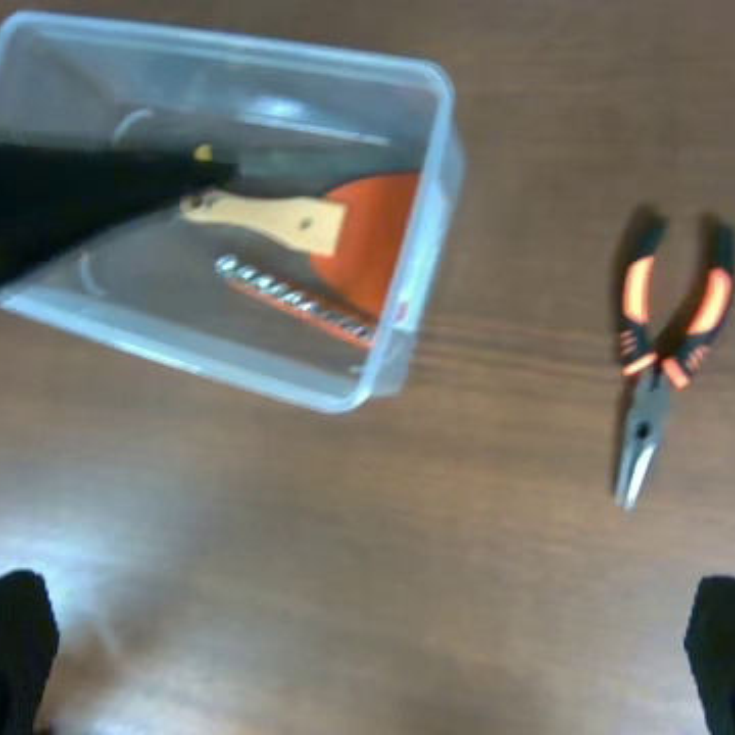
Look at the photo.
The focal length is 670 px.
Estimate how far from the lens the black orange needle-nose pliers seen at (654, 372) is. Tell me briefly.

The black orange needle-nose pliers seen at (654, 372) sits about 37.3 centimetres away.

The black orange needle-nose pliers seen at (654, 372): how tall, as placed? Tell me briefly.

I'd say 1.8 centimetres.

